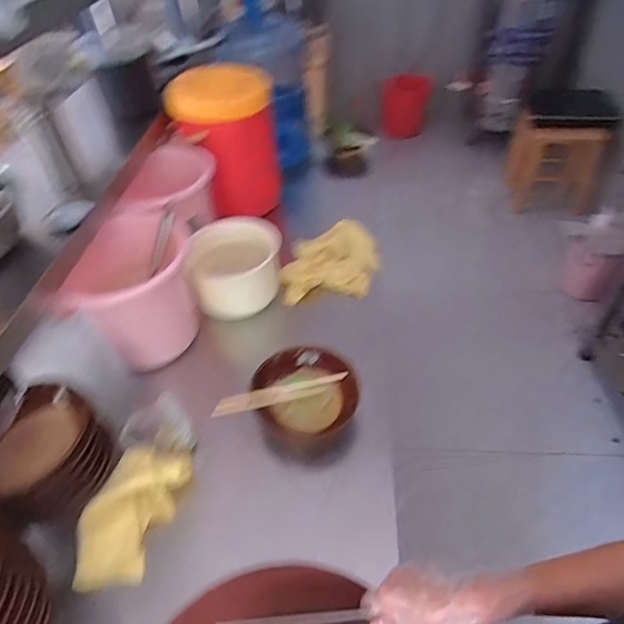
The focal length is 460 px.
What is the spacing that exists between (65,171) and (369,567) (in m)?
0.940

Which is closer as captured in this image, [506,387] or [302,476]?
[302,476]

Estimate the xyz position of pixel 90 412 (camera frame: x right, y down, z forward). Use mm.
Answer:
(-344, 157, 709)

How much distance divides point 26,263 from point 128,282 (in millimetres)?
201

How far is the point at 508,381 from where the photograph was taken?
214.7cm

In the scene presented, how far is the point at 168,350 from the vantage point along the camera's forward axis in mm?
886

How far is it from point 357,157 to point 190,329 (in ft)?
3.020

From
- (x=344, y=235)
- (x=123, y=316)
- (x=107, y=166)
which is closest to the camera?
(x=123, y=316)

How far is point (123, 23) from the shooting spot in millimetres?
1344

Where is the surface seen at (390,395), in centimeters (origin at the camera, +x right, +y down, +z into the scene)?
(40.4, 43.2, 236.4)

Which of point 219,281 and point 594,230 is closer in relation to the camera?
point 219,281

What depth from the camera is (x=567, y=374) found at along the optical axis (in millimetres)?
1994

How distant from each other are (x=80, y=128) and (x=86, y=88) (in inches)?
4.51

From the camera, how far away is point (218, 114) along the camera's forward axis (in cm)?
107.5

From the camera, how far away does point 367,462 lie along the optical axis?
891 millimetres

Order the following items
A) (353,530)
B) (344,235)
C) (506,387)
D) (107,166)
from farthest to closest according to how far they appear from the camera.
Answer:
(506,387) → (107,166) → (344,235) → (353,530)

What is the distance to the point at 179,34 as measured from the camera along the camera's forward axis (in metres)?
1.392

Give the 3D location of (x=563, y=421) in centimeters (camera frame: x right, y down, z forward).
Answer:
(105.2, 45.8, 191.2)

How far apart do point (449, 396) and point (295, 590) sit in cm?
184.5

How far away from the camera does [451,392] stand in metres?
2.299

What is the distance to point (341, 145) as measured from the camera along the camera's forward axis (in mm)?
1482

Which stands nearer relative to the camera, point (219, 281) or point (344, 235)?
point (219, 281)

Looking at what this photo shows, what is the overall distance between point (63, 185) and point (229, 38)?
64.5cm
